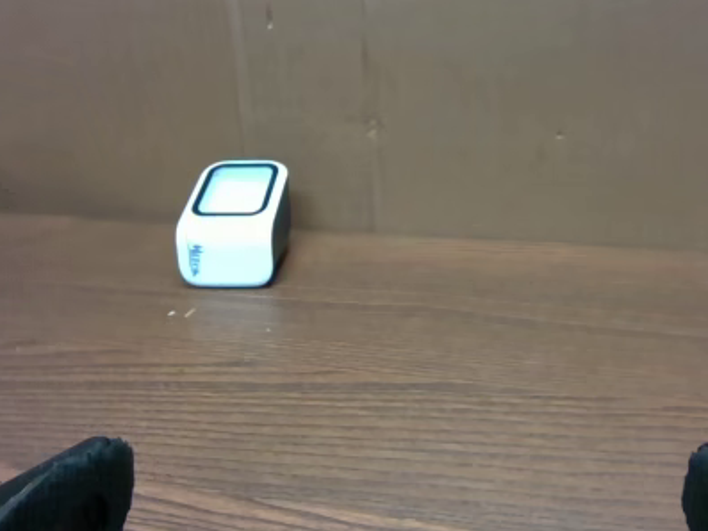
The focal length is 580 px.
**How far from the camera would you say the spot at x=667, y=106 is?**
approximately 19.9 inches

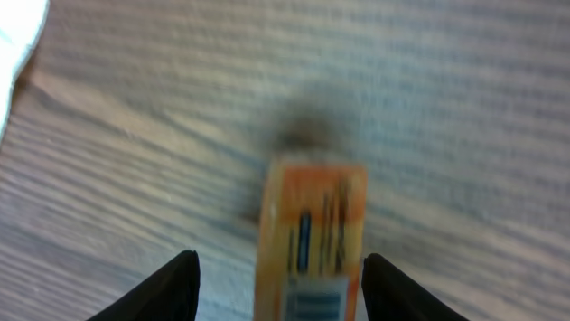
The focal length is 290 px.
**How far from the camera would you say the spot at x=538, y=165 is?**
approximately 4.5 inches

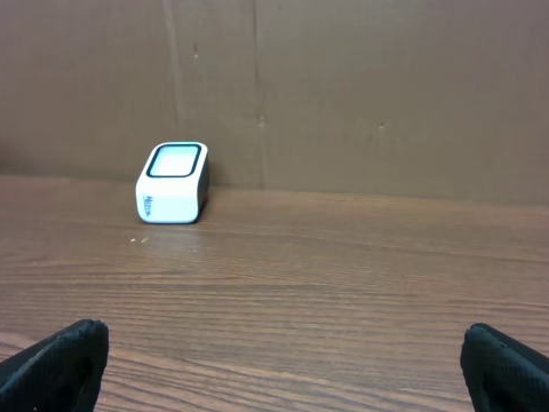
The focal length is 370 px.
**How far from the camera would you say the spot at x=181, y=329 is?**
approximately 13.9 inches

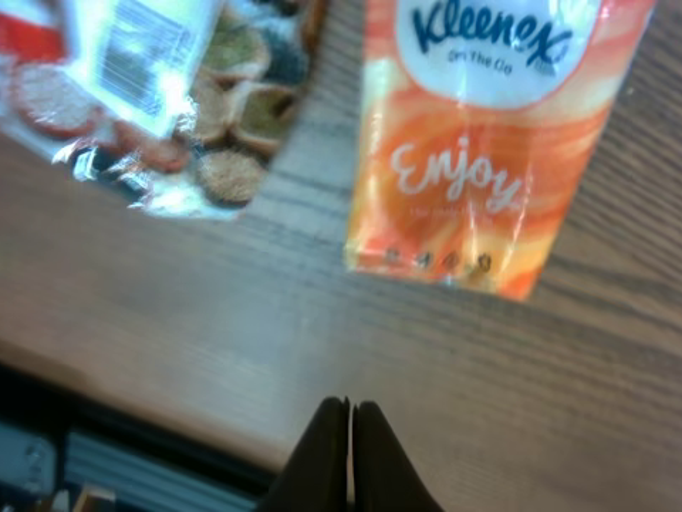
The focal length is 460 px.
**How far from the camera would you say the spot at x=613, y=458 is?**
approximately 7.6 inches

